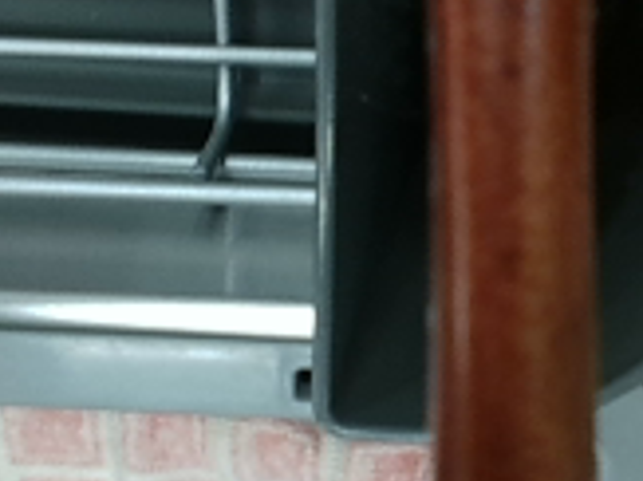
Estimate depth: the surface at 254,372. Answer: approx. 19.9 cm
Need depth of the surface at 187,254 from the camera. Answer: approx. 21.0 cm
how far away is the surface at 132,266 from the camera in this shot Answer: approx. 20.6 cm
What's the distance to the surface at 175,84 from the camera position? Answer: approx. 26.4 cm
What depth would a depth sensor at the camera report for the surface at 88,463? Answer: approx. 23.6 cm
If I'm looking through this camera, how far away is the surface at 250,329? Answer: approx. 19.5 cm
How far back from the lens is the surface at 155,187? Answer: approx. 22.6 cm
How far does the surface at 155,187 sit from the surface at 132,266? Answer: approx. 2.5 cm
